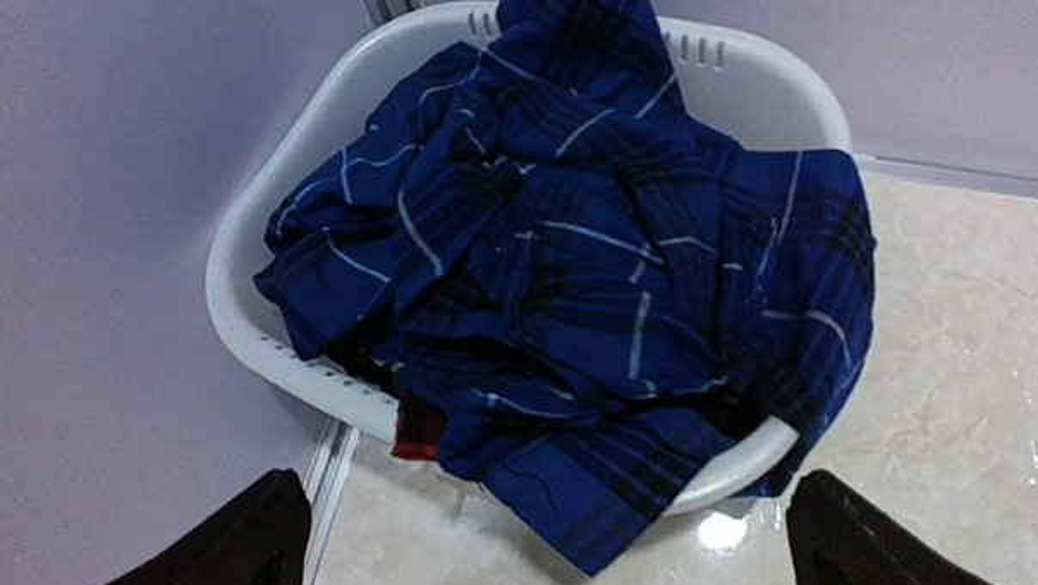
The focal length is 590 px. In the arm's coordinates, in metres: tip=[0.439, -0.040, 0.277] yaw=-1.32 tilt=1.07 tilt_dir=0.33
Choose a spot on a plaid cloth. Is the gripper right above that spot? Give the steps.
Plaid cloth: at (567, 264)
Where the gripper would land: (594, 549)
Error right in the image ≈ -0.009 m
Error up in the image ≈ 0.123 m
Image right, in the arm's axes = (cos(yaw), sin(yaw)) = (cos(-1.32), sin(-1.32)) = (0.248, -0.969)
Image up, in the arm's axes = (-sin(yaw), cos(yaw)) = (0.969, 0.248)
Move = error right × image right + error up × image up = -0.009 × (0.248, -0.969) + 0.123 × (0.969, 0.248) = (0.117, 0.039) m
New position = tip + move = (0.439, -0.040) + (0.117, 0.039) = (0.556, -0.001) m
Length of the move = √(0.117² + 0.039²) = 0.123 m
Lined up (within 0.02 m)? 0.123 ≥ 0.02, so no
